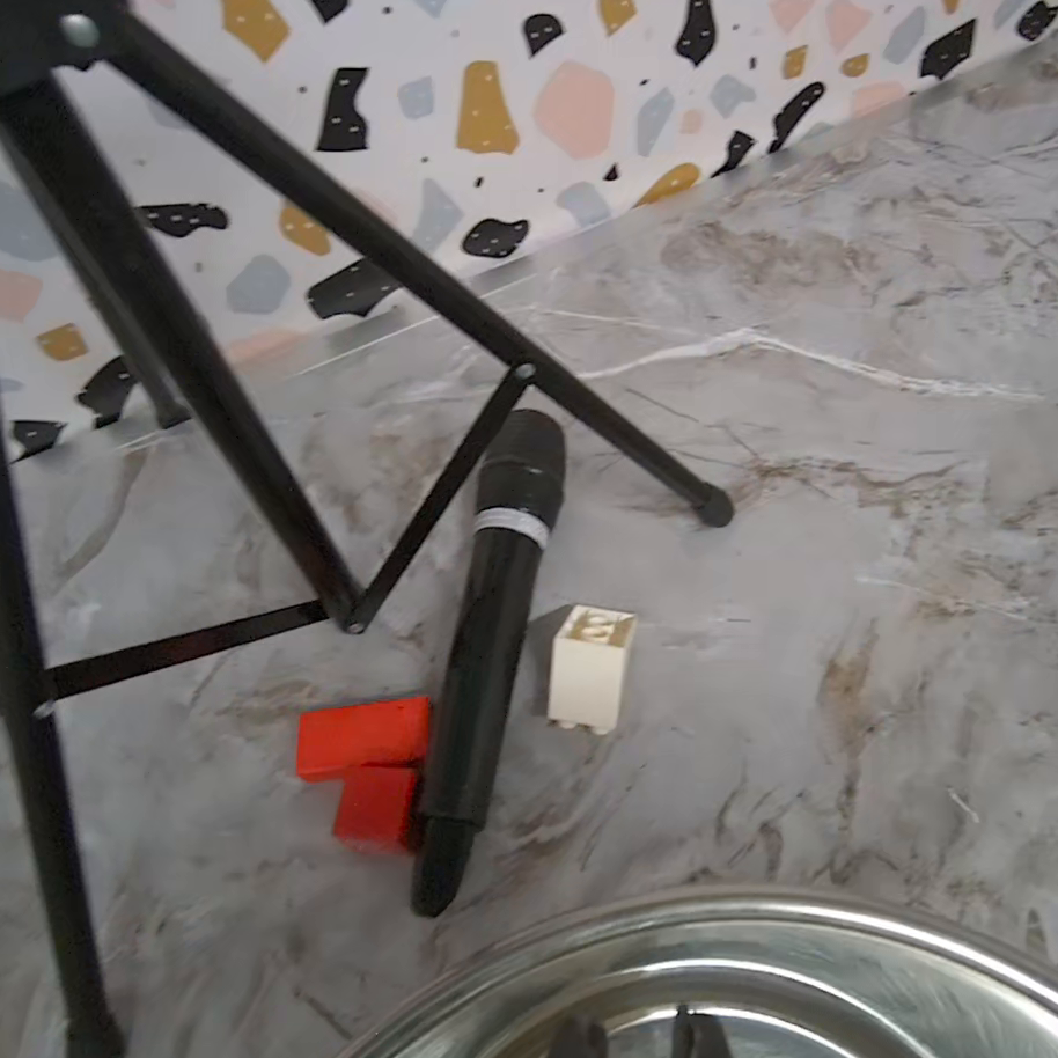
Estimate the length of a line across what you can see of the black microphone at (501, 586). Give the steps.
Physical size ≈ 22.8 cm
Endpoints: (443, 910), (533, 411)
Size in pixels = √((533 − 443)² + (910 − 411)²) = 507 px
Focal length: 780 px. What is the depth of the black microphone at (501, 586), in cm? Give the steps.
Depth = focal length × physical size / size in pixels = 780 × 22.8 / 507 = 35.1 cm
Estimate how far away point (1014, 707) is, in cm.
37.5
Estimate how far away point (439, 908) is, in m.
0.316
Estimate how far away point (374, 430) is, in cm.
45.3
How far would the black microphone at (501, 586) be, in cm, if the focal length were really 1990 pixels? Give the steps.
Depth = focal length × physical size / size in pixels = 1990 × 22.8 / 507 = 89.5 cm
